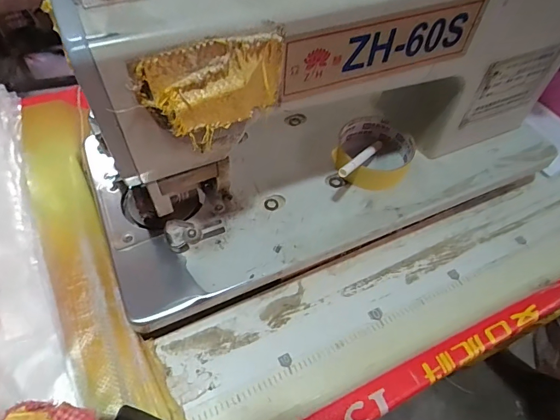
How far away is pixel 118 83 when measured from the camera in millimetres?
217

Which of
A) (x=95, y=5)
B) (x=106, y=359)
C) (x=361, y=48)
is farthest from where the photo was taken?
(x=106, y=359)

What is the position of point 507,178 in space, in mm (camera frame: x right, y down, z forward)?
(252, -35, 430)

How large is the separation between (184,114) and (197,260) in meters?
0.157

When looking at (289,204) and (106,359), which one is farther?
(289,204)

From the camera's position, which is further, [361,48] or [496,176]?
[496,176]

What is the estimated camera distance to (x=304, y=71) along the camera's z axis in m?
0.267

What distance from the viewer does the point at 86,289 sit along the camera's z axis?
1.140 feet

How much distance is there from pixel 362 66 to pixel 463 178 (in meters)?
0.207

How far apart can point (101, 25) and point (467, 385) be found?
1.190m

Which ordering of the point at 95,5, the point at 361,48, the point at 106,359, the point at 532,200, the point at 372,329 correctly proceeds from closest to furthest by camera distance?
the point at 95,5 < the point at 361,48 < the point at 106,359 < the point at 372,329 < the point at 532,200

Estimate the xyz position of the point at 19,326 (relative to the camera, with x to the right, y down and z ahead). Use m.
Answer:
(-0.218, 0.098, 0.325)

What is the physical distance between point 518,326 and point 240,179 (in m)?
0.315

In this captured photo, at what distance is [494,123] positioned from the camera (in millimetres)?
440

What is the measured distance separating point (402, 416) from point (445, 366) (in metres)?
0.760

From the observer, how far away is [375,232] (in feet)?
1.256

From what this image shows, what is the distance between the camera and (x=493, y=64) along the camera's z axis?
0.352 m

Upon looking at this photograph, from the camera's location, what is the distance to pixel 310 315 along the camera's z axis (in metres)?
0.382

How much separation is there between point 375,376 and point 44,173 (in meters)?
0.396

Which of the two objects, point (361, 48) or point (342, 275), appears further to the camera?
point (342, 275)

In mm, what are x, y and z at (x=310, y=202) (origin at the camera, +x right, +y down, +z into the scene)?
(31, -8, 396)

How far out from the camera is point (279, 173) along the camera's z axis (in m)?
0.420

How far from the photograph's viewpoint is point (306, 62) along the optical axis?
262 mm
